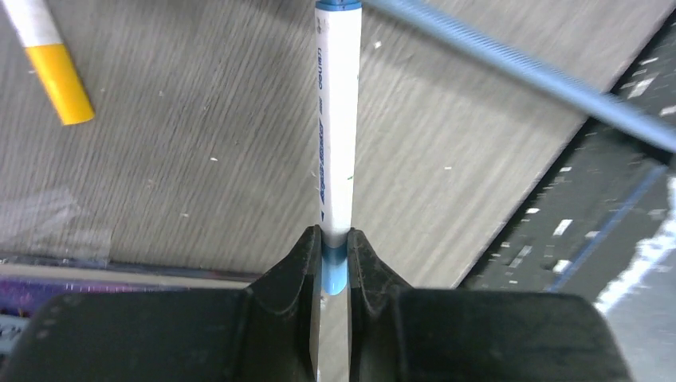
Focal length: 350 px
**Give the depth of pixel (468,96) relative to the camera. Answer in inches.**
7.0

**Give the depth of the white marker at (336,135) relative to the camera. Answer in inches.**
4.2

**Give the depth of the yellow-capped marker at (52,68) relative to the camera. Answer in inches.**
5.3

